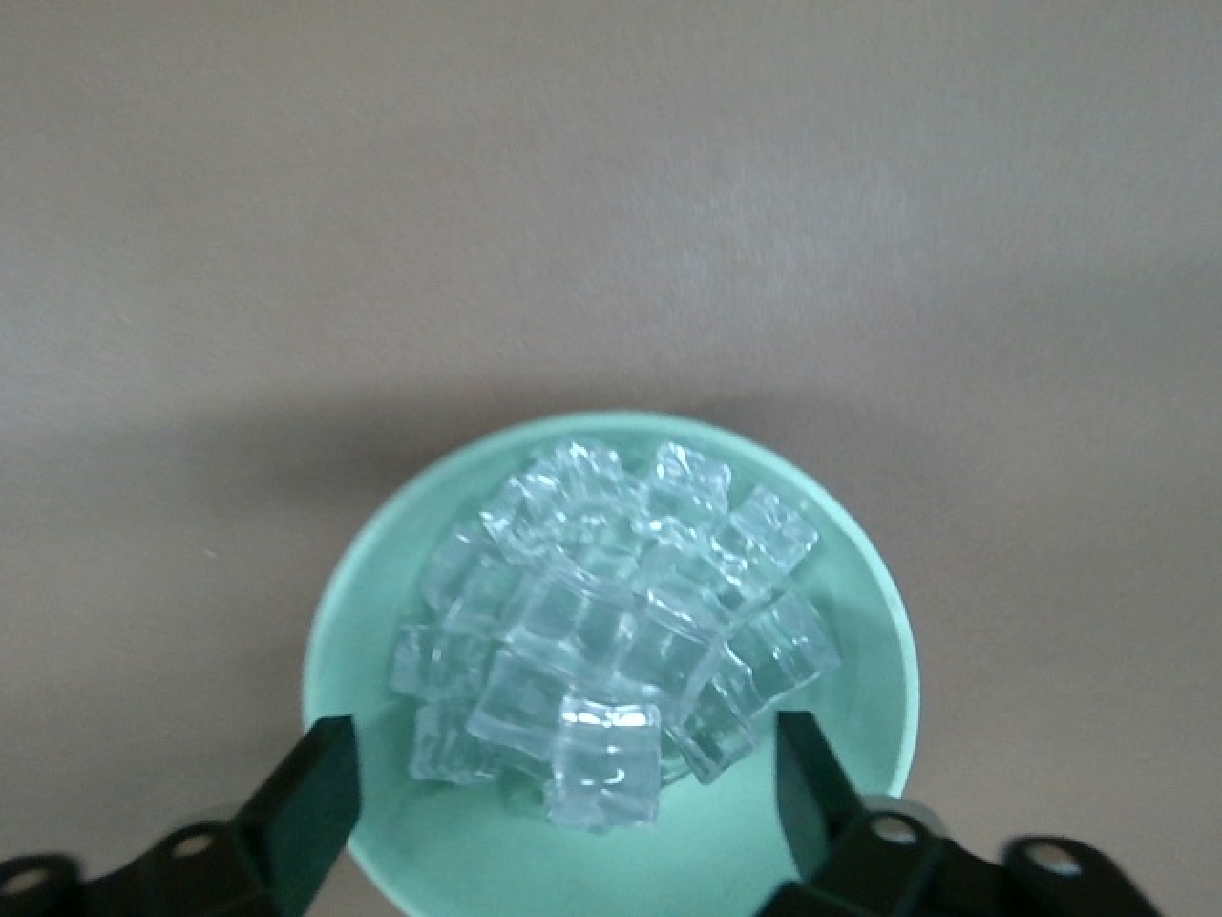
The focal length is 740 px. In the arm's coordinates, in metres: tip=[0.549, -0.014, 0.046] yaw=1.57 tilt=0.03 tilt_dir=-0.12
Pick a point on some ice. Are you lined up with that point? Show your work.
Ice: pixel (604, 784)
Spot straight below the gripper: (571, 686)
Offset right in the picture ≈ 0.008 m
Offset up in the picture ≈ -0.027 m
Picture right, in the arm's axes = (cos(yaw), sin(yaw)) = (cos(1.57), sin(1.57)) = (0.001, 1.000)
Picture up, in the arm's axes = (-sin(yaw), cos(yaw)) = (-1.000, 0.001)
Move = offset right × picture right + offset up × picture up = 0.008 × (0.001, 1.000) + (-0.027) × (-1.000, 0.001) = (0.027, 0.008) m
Goal = tip + move = (0.549, -0.014) + (0.027, 0.008) = (0.576, -0.006) m
Distance to move = √(0.027² + 0.008²) = 0.028 m
Lined up (within 0.02 m)? 0.028 ≥ 0.02, so no
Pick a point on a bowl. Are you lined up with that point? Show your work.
Bowl: pixel (447, 851)
Spot straight below the gripper: (571, 686)
Offset right in the picture ≈ -0.030 m
Offset up in the picture ≈ -0.038 m
Picture right, in the arm's axes = (cos(yaw), sin(yaw)) = (cos(1.57), sin(1.57)) = (0.001, 1.000)
Picture up, in the arm's axes = (-sin(yaw), cos(yaw)) = (-1.000, 0.001)
Move = offset right × picture right + offset up × picture up = -0.030 × (0.001, 1.000) + (-0.038) × (-1.000, 0.001) = (0.038, -0.030) m
Goal = tip + move = (0.549, -0.014) + (0.038, -0.030) = (0.587, -0.044) m
Distance to move = √(0.038² + (-0.030)²) = 0.048 m
Lined up (within 0.02 m)? 0.048 ≥ 0.02, so no
